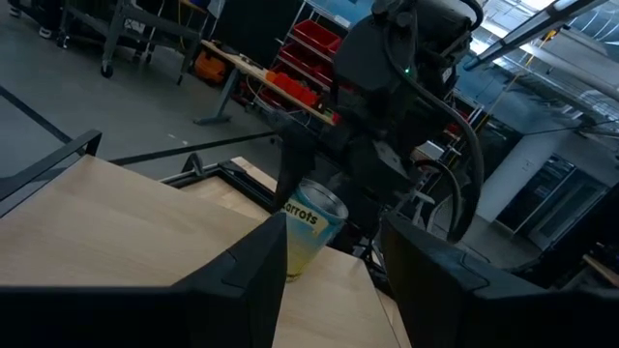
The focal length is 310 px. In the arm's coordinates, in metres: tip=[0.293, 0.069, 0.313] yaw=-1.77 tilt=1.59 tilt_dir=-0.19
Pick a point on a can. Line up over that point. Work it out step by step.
Can: pixel (309, 230)
Going straight down, the gripper lands: below the image
Error right in the image ≈ 0.042 m
Error up in the image ≈ 0.197 m
Image right, in the arm's axes = (cos(yaw), sin(yaw)) = (cos(-1.77), sin(-1.77)) = (-0.198, -0.980)
Image up, in the arm's axes = (-sin(yaw), cos(yaw)) = (0.980, -0.198)
Move = error right · image right + error up · image up = 0.042 · (-0.198, -0.980) + 0.197 · (0.980, -0.198) = (0.185, -0.080) m
Target = tip + move = (0.293, 0.069) + (0.185, -0.080) = (0.478, -0.011) m
Length of the move = √(0.185² + (-0.080)²) = 0.202 m
Lined up before the move (within 0.02 m)? 0.202 ≥ 0.02, so no
